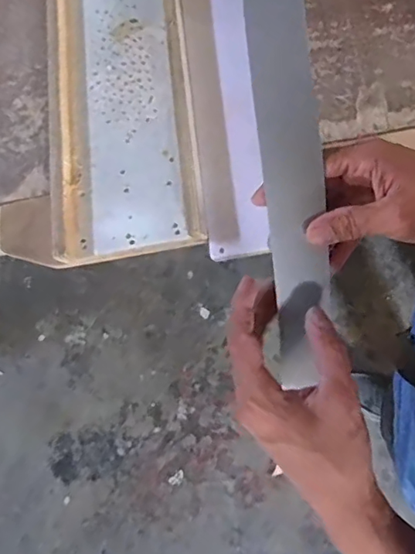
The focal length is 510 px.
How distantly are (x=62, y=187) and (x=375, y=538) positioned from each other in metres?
0.521

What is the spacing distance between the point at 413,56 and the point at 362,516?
0.543 metres

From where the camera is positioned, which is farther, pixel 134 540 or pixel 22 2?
pixel 134 540

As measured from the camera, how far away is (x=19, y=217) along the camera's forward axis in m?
0.721

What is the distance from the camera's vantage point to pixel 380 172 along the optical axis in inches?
12.51

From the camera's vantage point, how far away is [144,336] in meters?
1.459

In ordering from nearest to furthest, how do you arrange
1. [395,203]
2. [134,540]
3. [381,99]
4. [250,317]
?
[395,203], [250,317], [381,99], [134,540]

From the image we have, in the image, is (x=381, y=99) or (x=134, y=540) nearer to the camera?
(x=381, y=99)

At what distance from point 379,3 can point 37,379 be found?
4.137 ft

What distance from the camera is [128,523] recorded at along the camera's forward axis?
1402mm

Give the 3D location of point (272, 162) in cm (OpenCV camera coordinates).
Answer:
(4.4, -7.8, 33.1)

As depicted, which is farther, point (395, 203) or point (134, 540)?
point (134, 540)

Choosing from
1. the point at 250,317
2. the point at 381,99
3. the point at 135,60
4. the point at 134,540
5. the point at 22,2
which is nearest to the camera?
the point at 250,317

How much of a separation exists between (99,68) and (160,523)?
1.124m

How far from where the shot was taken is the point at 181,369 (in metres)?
1.448

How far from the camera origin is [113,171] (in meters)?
0.679

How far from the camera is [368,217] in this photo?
32.8 centimetres

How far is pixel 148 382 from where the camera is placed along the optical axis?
1.458 metres

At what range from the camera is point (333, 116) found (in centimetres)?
62.9

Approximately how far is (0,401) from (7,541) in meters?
0.322

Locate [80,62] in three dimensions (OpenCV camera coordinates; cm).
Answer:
(-17.6, -30.8, 70.8)

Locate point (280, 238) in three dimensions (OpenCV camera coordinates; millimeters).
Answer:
(52, -30, 354)

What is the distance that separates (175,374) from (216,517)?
34.9 centimetres
